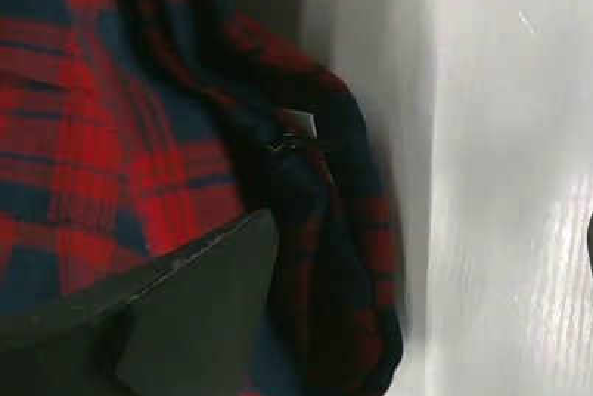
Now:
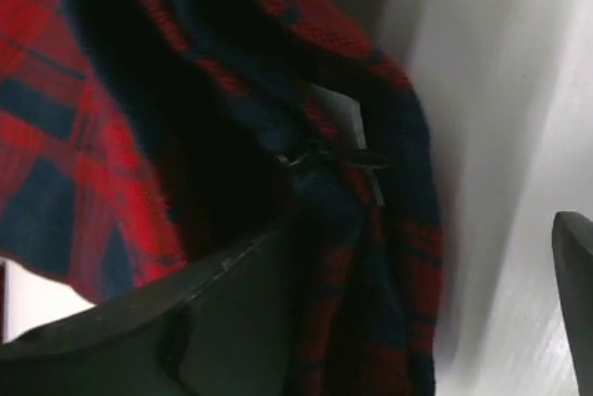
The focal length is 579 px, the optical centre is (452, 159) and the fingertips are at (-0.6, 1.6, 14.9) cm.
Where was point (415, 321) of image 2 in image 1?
[376, 278]
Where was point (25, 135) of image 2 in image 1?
[2, 228]
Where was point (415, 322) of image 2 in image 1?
[376, 279]
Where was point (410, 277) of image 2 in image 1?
[367, 244]
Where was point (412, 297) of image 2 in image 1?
[370, 260]
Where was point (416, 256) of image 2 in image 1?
[369, 226]
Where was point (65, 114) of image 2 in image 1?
[41, 197]
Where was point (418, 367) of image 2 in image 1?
[379, 318]
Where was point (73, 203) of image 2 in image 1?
[58, 274]
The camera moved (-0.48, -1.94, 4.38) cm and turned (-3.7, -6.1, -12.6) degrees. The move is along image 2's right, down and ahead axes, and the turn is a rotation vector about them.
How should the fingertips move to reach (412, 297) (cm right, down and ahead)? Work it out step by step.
Match in image 1: (370, 260)
Lens distortion: small
Without the rotation = (370, 260) rotated by (3.7, 6.1, 12.6) degrees = (417, 208)
Parallax in y = 208 - 297 = -89 px
Pixels from centre = 208 - 159 = 49 px
Depth = (focal length * move down - pixels from centre * move ahead) / parallax = (579 * (-1.94) - 49 * 4.38) / (-89) = (-1123.26 - 214.62) / (-89) = -1337.88 / (-89) = 15.0 cm
Right of the camera = (x - centre x) * depth / focal length = (412 - 452) * 15.0 / 579 = -1.0 cm
Down from the camera = (y - centre y) * depth / focal length = (297 - 159) * 15.0 / 579 = 3.6 cm
Offset = (right, down, depth) - fingertips = (-1.0, 3.6, 15.0) - (-0.6, 1.6, 14.9) = (-0.4, 2.0, 0.1) cm
Would the fingertips close on that exact spot? maybe
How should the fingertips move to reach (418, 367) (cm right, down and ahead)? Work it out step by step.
Match in image 1: (379, 318)
Lens distortion: small
Without the rotation = (379, 318) rotated by (3.7, 6.1, 12.6) degrees = (413, 265)
Parallax in y = 265 - 367 = -102 px
Pixels from centre = 265 - 159 = 106 px
Depth = (focal length * move down - pixels from centre * move ahead) / parallax = (579 * (-1.94) - 106 * 4.38) / (-102) = (-1123.26 - 464.28) / (-102) = -1587.54 / (-102) = 15.6 cm
Right of the camera = (x - centre x) * depth / focal length = (418 - 452) * 15.6 / 579 = -0.9 cm
Down from the camera = (y - centre y) * depth / focal length = (367 - 159) * 15.6 / 579 = 5.6 cm
Offset = (right, down, depth) - fingertips = (-0.9, 5.6, 15.6) - (-0.6, 1.6, 14.9) = (-0.3, 4.0, 0.7) cm
Would the fingertips close on that exact spot? no
